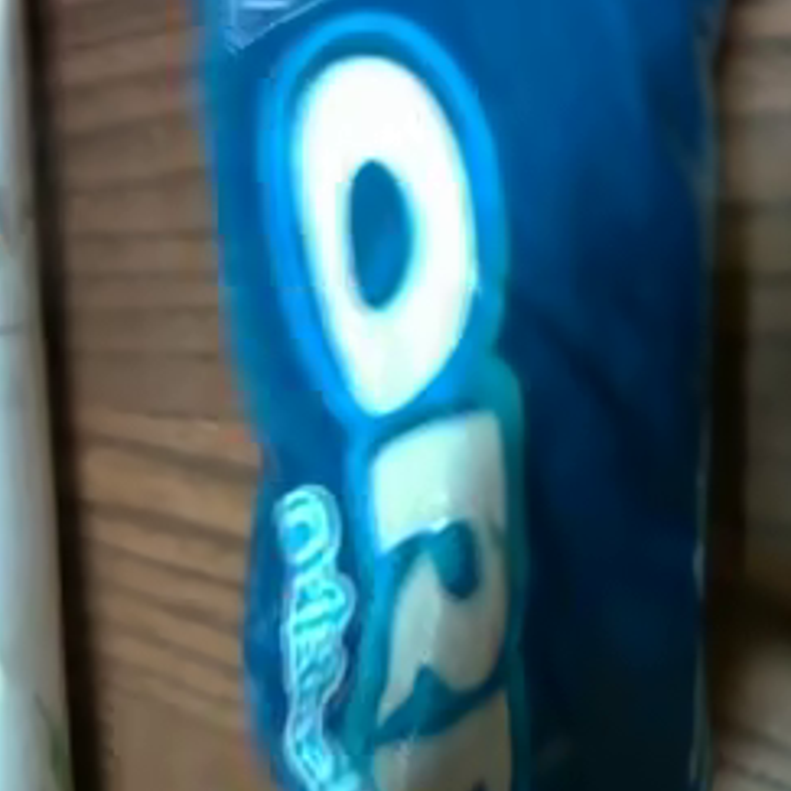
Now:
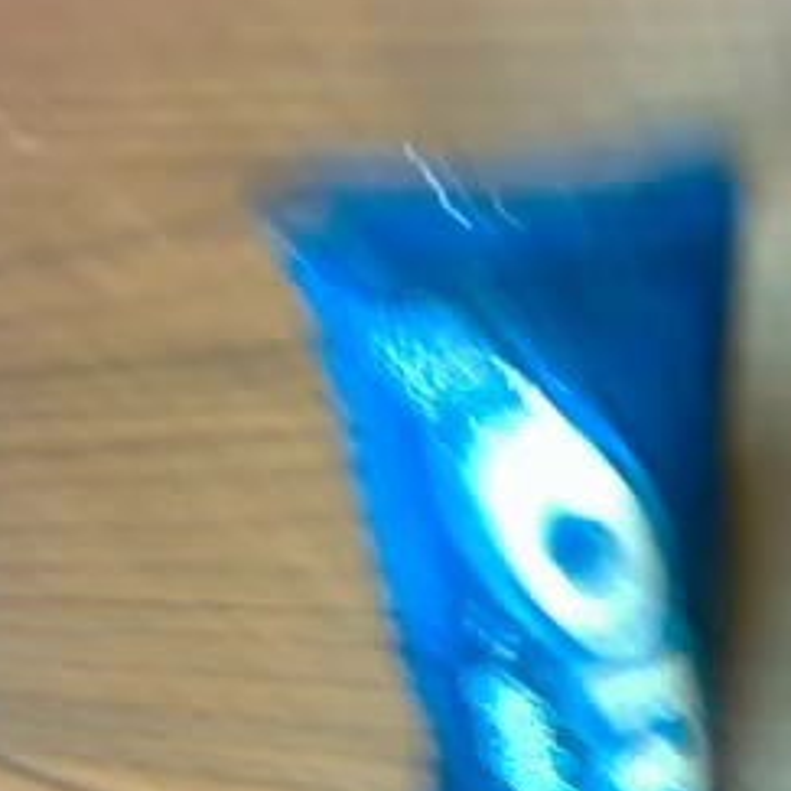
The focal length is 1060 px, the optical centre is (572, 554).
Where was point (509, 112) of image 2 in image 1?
out of view
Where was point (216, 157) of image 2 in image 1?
out of view
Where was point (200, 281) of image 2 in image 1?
out of view
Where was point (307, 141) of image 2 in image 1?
out of view
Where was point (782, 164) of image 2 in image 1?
out of view
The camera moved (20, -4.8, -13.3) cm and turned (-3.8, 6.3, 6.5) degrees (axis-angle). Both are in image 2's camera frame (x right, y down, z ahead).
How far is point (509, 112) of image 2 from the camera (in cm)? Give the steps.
In image 1: out of view, so can't triangulate
Depth by eye ~ 16.1 cm
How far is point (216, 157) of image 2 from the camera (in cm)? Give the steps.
In image 1: out of view, so can't triangulate
Depth by eye ~ 17.6 cm
